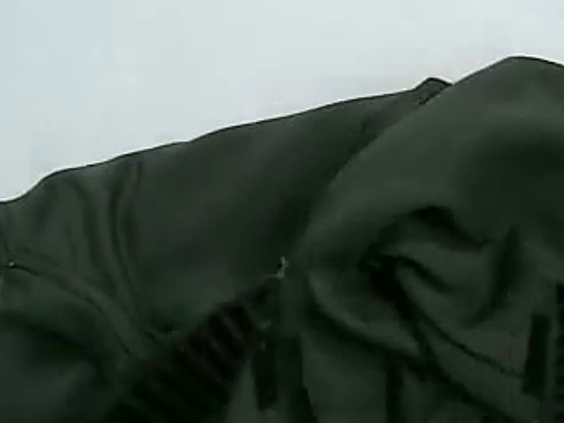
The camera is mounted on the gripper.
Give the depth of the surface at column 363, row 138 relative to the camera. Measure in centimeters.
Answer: ~32.2 cm
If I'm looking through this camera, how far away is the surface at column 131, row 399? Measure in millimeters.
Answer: ~102 mm
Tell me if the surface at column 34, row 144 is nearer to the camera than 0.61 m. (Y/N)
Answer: Y
